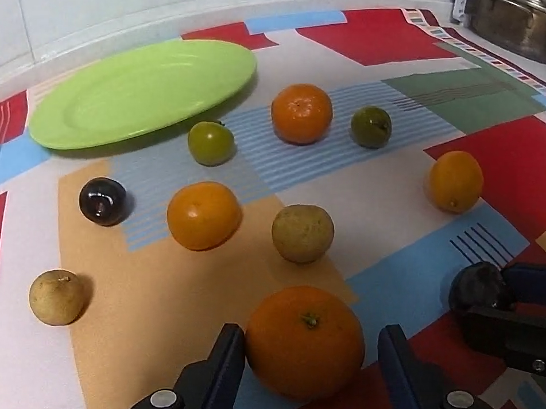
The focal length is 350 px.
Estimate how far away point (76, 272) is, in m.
0.15
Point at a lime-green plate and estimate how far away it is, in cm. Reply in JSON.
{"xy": [135, 93], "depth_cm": 27.6}
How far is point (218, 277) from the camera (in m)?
0.16
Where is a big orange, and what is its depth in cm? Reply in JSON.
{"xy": [304, 339], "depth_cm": 10.4}
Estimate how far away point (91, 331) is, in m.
0.13
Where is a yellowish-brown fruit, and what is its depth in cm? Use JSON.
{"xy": [58, 295], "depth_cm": 12.2}
